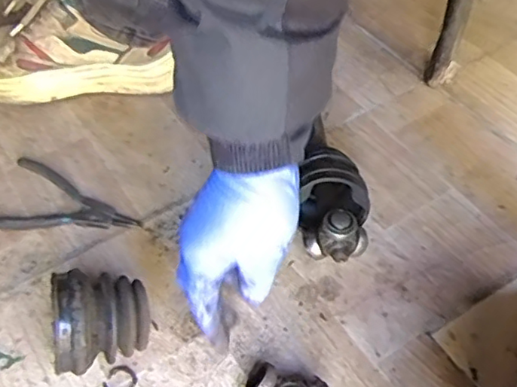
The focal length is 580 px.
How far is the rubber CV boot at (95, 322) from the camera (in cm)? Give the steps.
Edges: (77, 268), (77, 375)
Real size ≈ 9.0 cm
Apparent size = 375 − 268 = 107 px
Depth = focal length × real size ÷ apparent size = 580 × 9.0 ÷ 107 = 48.8 cm
